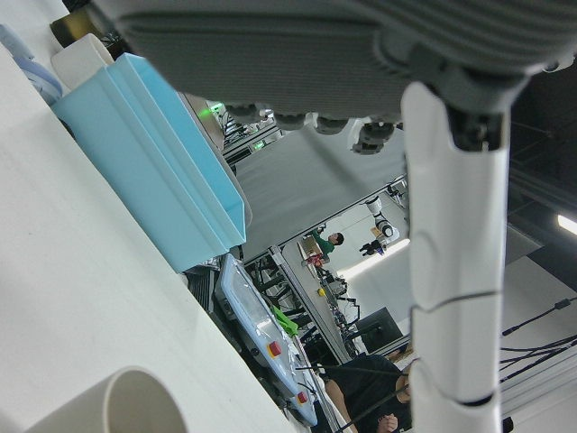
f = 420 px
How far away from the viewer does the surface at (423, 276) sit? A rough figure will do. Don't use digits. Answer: Nine centimetres
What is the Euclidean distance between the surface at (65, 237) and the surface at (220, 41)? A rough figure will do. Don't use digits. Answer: Forty-two centimetres
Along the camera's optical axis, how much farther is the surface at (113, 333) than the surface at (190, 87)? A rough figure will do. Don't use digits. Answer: Thirty-four centimetres
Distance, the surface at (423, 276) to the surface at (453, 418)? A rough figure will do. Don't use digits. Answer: Four centimetres
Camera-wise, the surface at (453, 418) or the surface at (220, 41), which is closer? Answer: The surface at (220, 41)
